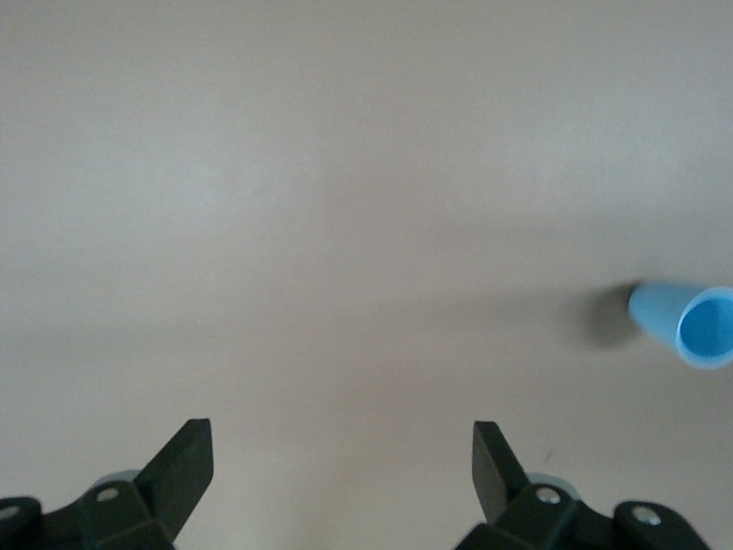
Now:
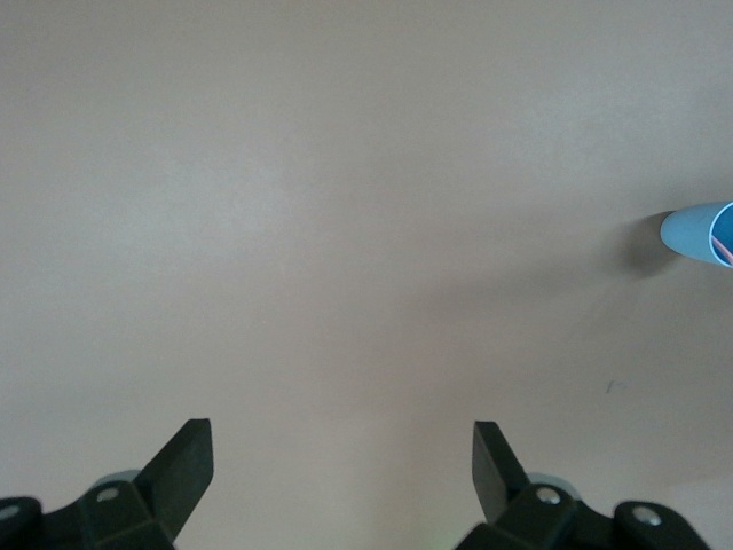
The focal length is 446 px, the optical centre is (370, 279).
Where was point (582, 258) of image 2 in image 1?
[539, 317]
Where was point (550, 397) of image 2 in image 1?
hidden
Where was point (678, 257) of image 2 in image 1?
[639, 335]
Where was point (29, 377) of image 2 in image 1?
out of view
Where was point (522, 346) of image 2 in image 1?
[462, 402]
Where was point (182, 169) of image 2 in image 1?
[110, 153]
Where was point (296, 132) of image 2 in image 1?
[243, 132]
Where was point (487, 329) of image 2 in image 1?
[426, 378]
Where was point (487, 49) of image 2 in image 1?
[468, 74]
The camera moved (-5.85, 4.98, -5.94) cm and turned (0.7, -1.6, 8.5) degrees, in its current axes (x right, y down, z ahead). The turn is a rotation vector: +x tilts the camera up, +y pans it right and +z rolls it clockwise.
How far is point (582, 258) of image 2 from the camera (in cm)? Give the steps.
In image 1: (539, 317)
Lens distortion: small
Corrected for the turn = (539, 317) rotated by (-0.7, 1.6, -8.5) degrees = (558, 296)
Shift in y = 296 - 258 = 38 px
Pixels from centre = 296 - 279 = 17 px
Depth = (focal length * move down - pixels from centre * move ahead) / shift = (446 * 4.98 - 17 * (-5.94)) / 38 = (2221.08 - (-100.98)) / 38 = 2322.06 / 38 = 61.1 cm
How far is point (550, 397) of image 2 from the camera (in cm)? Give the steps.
In image 1: hidden, so can't triangulate
Depth by eye: about 63.4 cm
